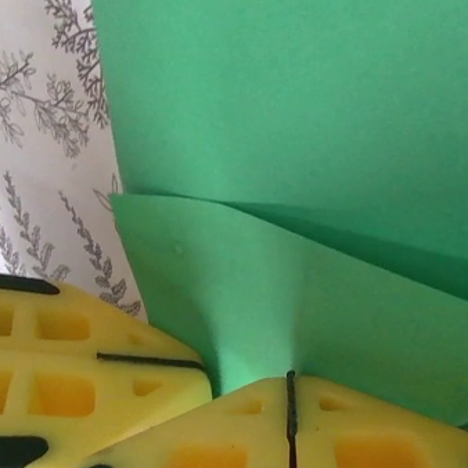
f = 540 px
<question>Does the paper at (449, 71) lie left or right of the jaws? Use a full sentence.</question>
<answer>Horizontally, the paper at (449, 71) is offset from the gripper to the right.</answer>
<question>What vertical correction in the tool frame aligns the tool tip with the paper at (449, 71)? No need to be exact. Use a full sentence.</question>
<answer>To bring the jaws onto the paper at (449, 71) vertically in the wrist view, the gripper should travel 2in up.</answer>
